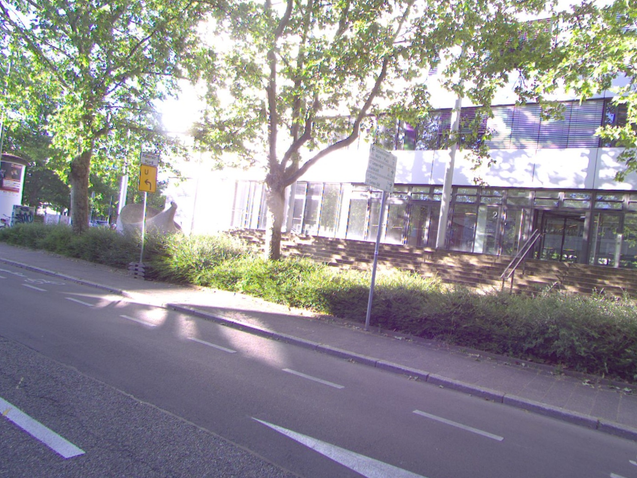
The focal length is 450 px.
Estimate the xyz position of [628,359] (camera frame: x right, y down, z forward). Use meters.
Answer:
(4.82, 1.79, 6.52)

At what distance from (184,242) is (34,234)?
9.02 meters

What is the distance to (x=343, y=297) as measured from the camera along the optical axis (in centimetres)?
987

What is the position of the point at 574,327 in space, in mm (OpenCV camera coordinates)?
(4211, 1390, 7033)

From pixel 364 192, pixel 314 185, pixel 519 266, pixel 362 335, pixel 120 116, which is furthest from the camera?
pixel 314 185

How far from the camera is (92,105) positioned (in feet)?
54.7

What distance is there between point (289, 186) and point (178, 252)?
12.6ft

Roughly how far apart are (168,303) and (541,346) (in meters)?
7.60

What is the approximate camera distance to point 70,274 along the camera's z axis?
1346 centimetres

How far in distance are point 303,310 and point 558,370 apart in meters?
5.56

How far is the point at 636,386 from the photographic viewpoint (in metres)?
6.31

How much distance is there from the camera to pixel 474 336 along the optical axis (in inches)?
319

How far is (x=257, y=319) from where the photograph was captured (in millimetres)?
9362

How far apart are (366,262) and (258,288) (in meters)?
7.34

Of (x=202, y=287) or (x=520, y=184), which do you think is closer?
(x=202, y=287)

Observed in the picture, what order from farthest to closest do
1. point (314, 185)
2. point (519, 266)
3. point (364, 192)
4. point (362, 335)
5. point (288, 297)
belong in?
point (314, 185) → point (364, 192) → point (519, 266) → point (288, 297) → point (362, 335)

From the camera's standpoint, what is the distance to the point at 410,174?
2337 centimetres

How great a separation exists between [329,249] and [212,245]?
714cm

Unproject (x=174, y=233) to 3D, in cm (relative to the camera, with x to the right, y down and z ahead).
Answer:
(-516, -17, 1716)

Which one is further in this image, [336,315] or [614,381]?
[336,315]

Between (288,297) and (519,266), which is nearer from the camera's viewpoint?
(288,297)

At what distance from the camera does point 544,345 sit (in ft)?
24.0

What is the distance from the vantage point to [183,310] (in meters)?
9.82
